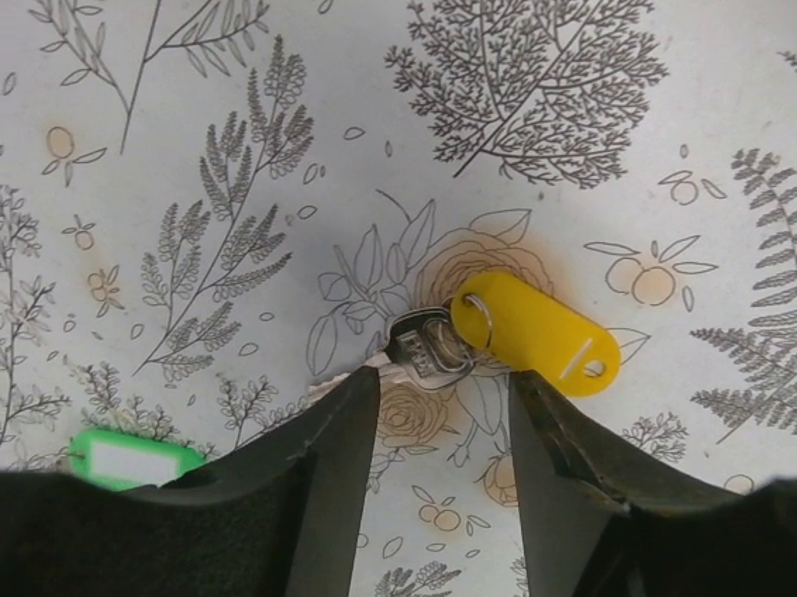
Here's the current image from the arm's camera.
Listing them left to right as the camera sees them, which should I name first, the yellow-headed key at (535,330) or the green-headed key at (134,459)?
the green-headed key
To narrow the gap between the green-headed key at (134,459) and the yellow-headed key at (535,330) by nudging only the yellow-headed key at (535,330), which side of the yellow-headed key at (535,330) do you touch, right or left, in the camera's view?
right
